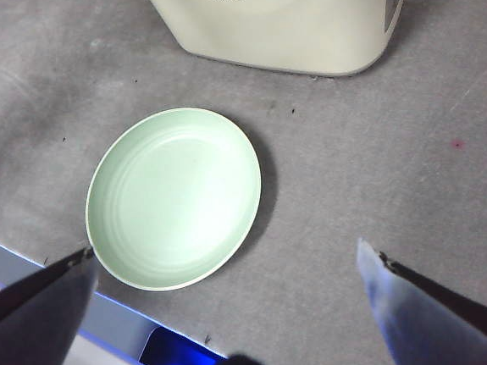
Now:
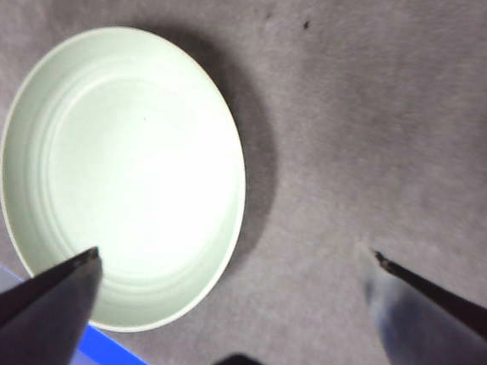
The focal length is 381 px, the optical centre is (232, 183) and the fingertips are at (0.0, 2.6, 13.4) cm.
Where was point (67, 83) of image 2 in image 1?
[144, 142]
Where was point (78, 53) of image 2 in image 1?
[156, 123]
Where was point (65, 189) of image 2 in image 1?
[130, 207]
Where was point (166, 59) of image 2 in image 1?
[214, 125]
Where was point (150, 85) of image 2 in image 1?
[200, 142]
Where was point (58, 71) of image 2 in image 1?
[140, 135]
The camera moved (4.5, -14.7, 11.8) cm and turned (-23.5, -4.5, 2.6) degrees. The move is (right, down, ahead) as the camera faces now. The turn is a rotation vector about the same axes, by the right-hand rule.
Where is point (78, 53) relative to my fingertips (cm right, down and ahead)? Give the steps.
Same point in image 1: (156, 123)
Lens distortion: small
Corrected for the turn = (156, 123) rotated by (23.5, 4.5, -2.6) degrees = (170, -53)
Disparity in y = -53 − 53 = -106 px
Pixels from centre = -53 − 183 = -236 px
Depth = (focal length × move down − pixels from centre × move ahead) / disparity = (381 × (-14.7) − (-236) × 11.8) / (-106) = (-5600.7 − (-2784.8)) / (-106) = -2815.9 / (-106) = 26.6 cm
Right of the camera = (x − centre x) × depth / focal length = (78 − 232) × 26.6 / 381 = -10.8 cm
Down from the camera = (y − centre y) × depth / focal length = (53 − 183) × 26.6 / 381 = -9.1 cm
Offset = (right, down, depth) − fingertips = (-10.8, -9.1, 26.6) − (0.0, 2.6, 13.4) = (-10.8, -11.7, 13.2) cm
Would closing now pinch that exact spot? no
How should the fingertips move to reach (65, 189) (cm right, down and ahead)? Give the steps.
Same point in image 1: (130, 207)
Lens distortion: small
Corrected for the turn = (130, 207) rotated by (23.5, 4.5, -2.6) degrees = (154, 50)
Disparity in y = 50 − 189 = -139 px
Pixels from centre = 50 − 183 = -133 px
Depth = (focal length × move down − pixels from centre × move ahead) / disparity = (381 × (-14.7) − (-133) × 11.8) / (-139) = (-5600.7 − (-1569.4)) / (-139) = -4031.3 / (-139) = 29.0 cm
Right of the camera = (x − centre x) × depth / focal length = (65 − 232) × 29.0 / 381 = -12.7 cm
Down from the camera = (y − centre y) × depth / focal length = (189 − 183) × 29.0 / 381 = 0.5 cm
Offset = (right, down, depth) − fingertips = (-12.7, 0.5, 29.0) − (0.0, 2.6, 13.4) = (-12.7, -2.1, 15.6) cm
Would closing now pinch that exact spot? no
